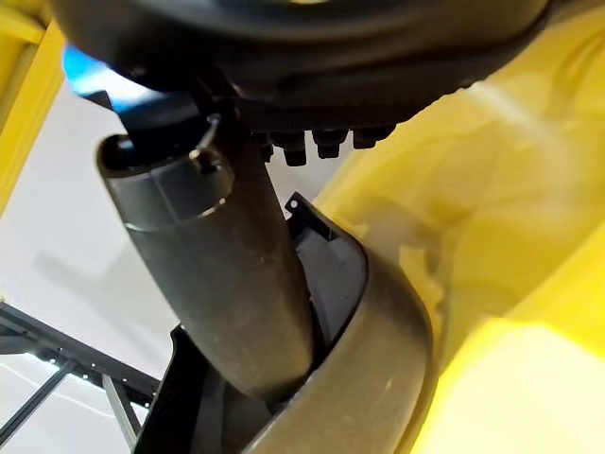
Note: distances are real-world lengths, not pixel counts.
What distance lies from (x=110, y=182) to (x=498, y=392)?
99 mm

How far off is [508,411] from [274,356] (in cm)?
5.8

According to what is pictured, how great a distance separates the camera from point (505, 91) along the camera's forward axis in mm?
174

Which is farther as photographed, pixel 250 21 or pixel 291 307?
pixel 291 307

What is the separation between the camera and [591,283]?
9.9 cm

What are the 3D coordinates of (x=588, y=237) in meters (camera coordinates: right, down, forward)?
(0.111, 0.002, 0.109)

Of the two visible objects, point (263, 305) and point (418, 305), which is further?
point (418, 305)

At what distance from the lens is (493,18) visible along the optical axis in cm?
4.7

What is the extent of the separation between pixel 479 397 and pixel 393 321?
27mm

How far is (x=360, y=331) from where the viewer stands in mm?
78

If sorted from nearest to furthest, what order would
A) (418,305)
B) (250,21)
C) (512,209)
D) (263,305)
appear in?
(250,21), (263,305), (418,305), (512,209)

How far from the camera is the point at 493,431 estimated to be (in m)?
0.066

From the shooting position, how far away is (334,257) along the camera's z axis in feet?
0.334

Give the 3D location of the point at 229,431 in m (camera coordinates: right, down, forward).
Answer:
(-0.024, 0.067, 0.095)

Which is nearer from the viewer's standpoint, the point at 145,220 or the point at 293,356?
the point at 145,220

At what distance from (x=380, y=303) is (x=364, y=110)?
0.053 meters

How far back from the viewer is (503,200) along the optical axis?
13.9 cm

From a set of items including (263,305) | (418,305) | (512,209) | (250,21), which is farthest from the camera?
(512,209)

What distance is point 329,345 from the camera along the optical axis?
78 millimetres

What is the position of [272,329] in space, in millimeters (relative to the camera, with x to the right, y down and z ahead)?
(-7, 24, 71)

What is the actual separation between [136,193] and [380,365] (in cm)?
7.3

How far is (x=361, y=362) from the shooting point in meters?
0.077

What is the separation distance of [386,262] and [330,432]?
5.2 centimetres
